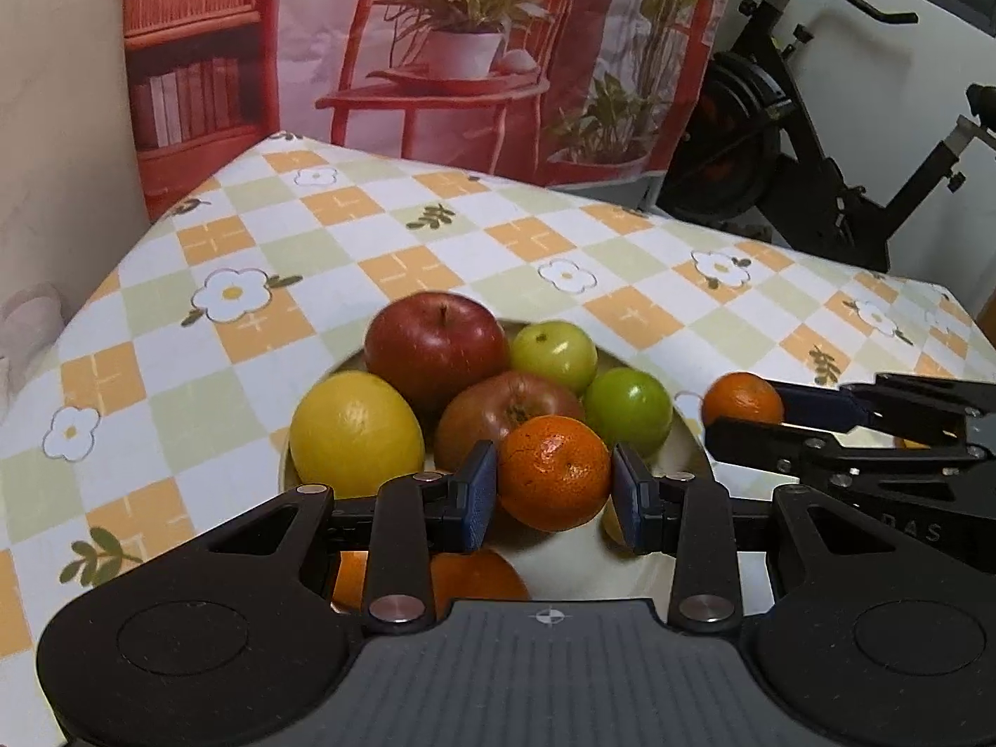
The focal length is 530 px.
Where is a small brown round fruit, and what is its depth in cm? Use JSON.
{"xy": [497, 405], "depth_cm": 20.2}
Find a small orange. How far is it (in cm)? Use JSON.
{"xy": [552, 484], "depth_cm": 14.0}
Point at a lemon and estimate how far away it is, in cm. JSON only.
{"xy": [352, 433], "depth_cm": 18.4}
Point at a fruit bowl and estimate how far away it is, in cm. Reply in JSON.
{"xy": [579, 563], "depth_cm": 21.6}
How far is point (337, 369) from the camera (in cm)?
23.8
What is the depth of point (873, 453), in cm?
15.1
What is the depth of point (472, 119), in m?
0.88
